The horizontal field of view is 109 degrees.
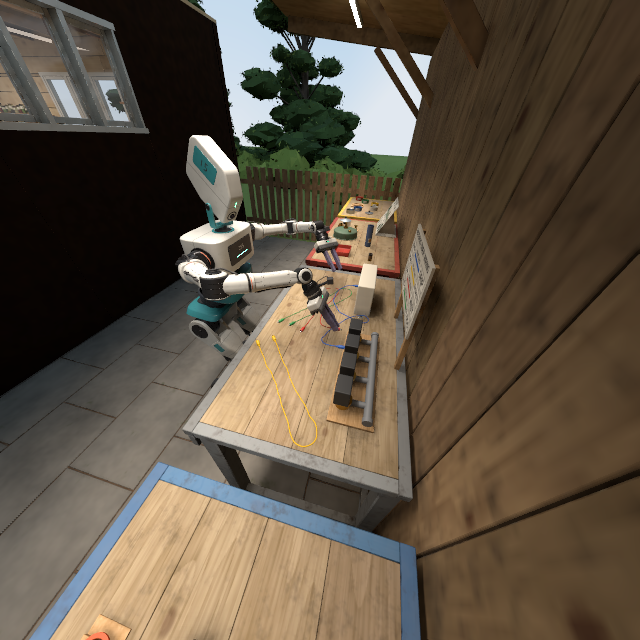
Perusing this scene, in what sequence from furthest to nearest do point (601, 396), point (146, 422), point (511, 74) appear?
point (146, 422) > point (511, 74) > point (601, 396)

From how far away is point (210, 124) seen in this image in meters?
3.004

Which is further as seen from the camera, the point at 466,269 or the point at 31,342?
the point at 31,342

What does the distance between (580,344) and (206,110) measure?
416.0 centimetres

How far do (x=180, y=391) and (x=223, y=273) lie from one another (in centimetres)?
140.9

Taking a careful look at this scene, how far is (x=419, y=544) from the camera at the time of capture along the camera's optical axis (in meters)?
0.565

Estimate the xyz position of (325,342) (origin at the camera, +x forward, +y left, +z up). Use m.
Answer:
(1.008, -0.024, -0.100)

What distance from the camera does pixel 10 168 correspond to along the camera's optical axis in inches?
58.07

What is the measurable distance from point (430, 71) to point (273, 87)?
8255 mm

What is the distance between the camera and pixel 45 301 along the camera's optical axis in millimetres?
1755

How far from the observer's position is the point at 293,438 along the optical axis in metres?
0.684

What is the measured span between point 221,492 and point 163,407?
1347 millimetres

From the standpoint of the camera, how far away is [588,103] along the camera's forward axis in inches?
12.17

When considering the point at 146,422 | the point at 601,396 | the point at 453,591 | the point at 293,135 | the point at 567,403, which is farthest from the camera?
the point at 293,135

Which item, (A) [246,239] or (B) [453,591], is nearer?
(B) [453,591]

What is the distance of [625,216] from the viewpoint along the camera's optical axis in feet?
0.775

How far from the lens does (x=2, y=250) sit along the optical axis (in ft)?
4.937

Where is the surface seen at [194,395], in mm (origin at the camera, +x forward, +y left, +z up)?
(1683, 929, -559)

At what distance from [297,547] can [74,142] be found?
9.524 ft

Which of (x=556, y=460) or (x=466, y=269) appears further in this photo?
(x=466, y=269)

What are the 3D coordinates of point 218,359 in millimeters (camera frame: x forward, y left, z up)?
(1957, 874, -340)

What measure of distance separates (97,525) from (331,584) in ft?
4.513

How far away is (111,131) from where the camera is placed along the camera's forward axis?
1.964 meters
